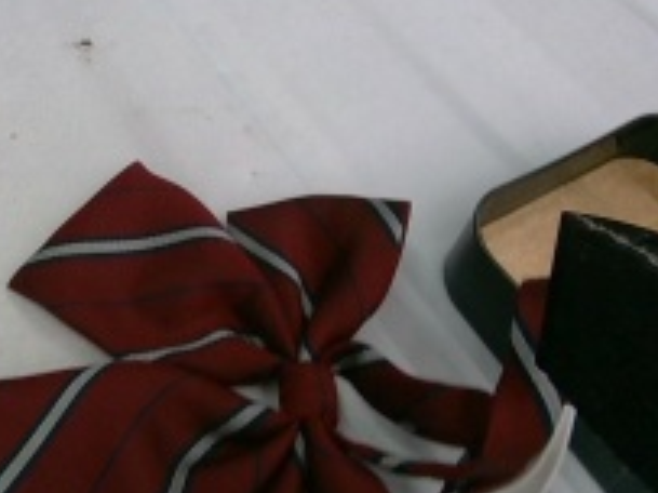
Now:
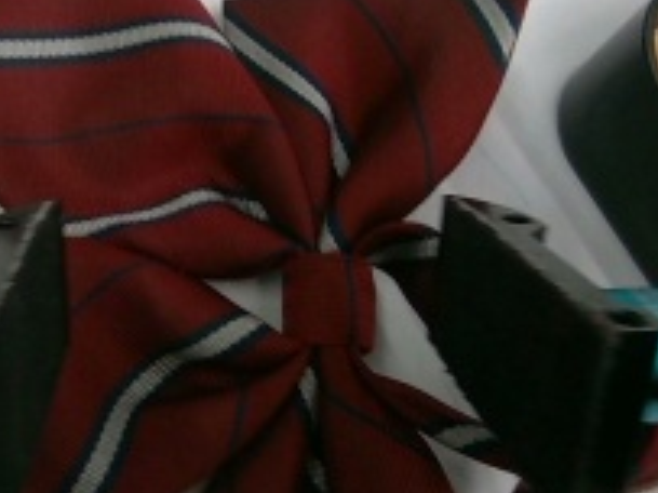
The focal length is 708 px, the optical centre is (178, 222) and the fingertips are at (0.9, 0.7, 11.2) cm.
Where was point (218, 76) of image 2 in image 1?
[228, 259]
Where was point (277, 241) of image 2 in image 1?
[272, 358]
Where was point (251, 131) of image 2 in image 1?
[251, 292]
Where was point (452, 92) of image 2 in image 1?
[370, 264]
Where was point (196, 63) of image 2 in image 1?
[213, 252]
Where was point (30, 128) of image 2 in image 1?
[112, 295]
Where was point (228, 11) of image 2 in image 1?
[231, 220]
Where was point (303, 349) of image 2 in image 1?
[294, 421]
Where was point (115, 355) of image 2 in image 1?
[174, 435]
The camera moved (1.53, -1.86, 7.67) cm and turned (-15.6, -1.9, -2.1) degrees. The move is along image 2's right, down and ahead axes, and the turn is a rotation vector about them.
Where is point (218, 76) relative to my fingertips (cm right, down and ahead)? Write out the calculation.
Match in image 1: (228, 259)
Lens distortion: small
Corrected for the turn = (228, 259) rotated by (15.6, 1.9, 2.1) degrees = (255, 66)
Disparity in x = 255 - 218 = 37 px
Pixels from centre = 255 - 178 = 77 px
Depth = (focal length × move right - pixels from centre × move ahead) / disparity = (708 × 1.53 - 77 × 7.67) / 37 = (1083.24 - 590.59) / 37 = 492.65 / 37 = 13.3 cm
Right of the camera = (x - centre x) × depth / focal length = (218 - 178) × 13.3 / 708 = 0.8 cm
Down from the camera = (y - centre y) × depth / focal length = (76 - 222) × 13.3 / 708 = -2.7 cm
Offset = (right, down, depth) - fingertips = (0.8, -2.7, 13.3) - (0.9, 0.7, 11.2) = (-0.1, -3.4, 2.1) cm
Between the fingers? no
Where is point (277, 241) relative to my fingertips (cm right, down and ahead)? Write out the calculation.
Match in image 1: (272, 358)
Lens distortion: small
Corrected for the turn = (272, 358) rotated by (15.6, 1.9, 2.1) degrees = (293, 167)
Disparity in y = 167 - 241 = -74 px
Pixels from centre = 167 - 222 = -55 px
Depth = (focal length × move down - pixels from centre × move ahead) / disparity = (708 × (-1.86) - (-55) × 7.67) / (-74) = (-1316.88 - (-421.85)) / (-74) = -895.03 / (-74) = 12.1 cm
Right of the camera = (x - centre x) × depth / focal length = (277 - 178) × 12.1 / 708 = 1.7 cm
Down from the camera = (y - centre y) × depth / focal length = (241 - 222) × 12.1 / 708 = 0.3 cm
Offset = (right, down, depth) - fingertips = (1.7, 0.3, 12.1) - (0.9, 0.7, 11.2) = (0.8, -0.4, 0.9) cm
Between the fingers? maybe
